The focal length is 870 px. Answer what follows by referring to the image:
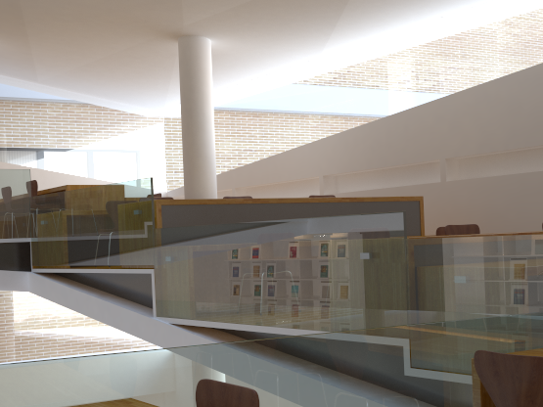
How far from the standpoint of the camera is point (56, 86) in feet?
47.9

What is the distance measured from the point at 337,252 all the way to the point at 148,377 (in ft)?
8.75

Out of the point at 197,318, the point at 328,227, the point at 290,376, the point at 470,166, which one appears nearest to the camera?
the point at 290,376

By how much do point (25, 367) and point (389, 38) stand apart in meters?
8.74

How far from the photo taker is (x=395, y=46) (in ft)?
36.0

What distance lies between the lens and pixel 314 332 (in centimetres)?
592

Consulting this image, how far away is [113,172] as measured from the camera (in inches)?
599

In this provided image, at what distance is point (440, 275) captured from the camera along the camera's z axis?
16.8 ft

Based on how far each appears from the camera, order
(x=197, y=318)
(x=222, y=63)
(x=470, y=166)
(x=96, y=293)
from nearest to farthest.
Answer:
(x=197, y=318) < (x=96, y=293) < (x=470, y=166) < (x=222, y=63)

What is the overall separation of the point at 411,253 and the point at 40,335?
1031cm

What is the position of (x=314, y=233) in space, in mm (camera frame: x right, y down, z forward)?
(287, 203, 5924)

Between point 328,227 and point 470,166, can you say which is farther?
point 470,166

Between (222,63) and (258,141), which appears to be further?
(258,141)

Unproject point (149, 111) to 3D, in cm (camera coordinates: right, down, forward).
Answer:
(-222, -168, 1571)

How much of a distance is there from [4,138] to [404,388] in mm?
11532

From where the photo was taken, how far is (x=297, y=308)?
606 centimetres

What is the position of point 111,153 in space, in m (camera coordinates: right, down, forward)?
(-2.84, -0.90, 15.22)

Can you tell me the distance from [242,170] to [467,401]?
9.67 metres

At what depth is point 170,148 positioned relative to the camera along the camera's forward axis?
15.7 m

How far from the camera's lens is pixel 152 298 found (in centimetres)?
795

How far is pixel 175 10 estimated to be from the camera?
1011 cm

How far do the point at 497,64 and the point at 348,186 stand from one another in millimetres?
2841

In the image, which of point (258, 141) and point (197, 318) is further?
point (258, 141)
